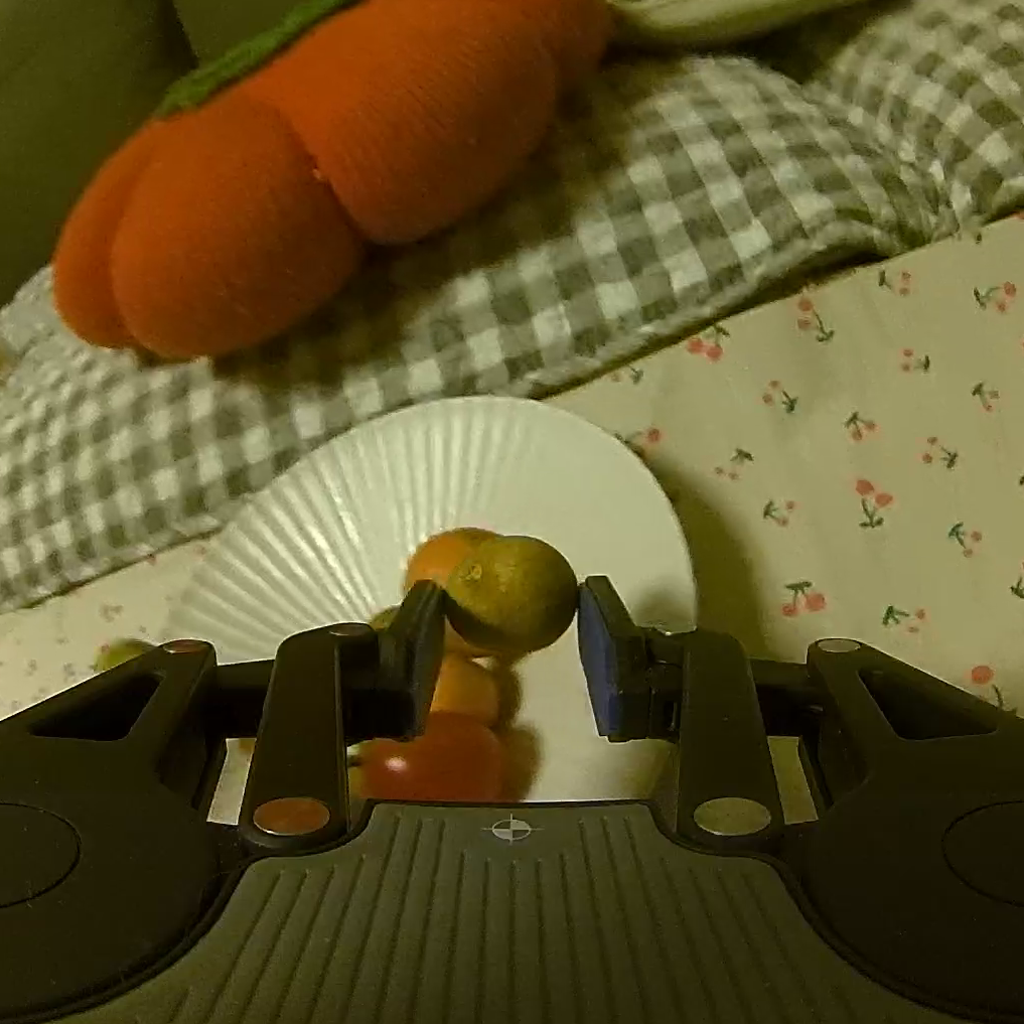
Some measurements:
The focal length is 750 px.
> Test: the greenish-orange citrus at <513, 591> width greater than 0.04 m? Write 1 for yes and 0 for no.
0
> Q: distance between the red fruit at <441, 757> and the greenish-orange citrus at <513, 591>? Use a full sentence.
A string stretched from the red fruit at <441, 757> to the greenish-orange citrus at <513, 591> would measure 0.077 m.
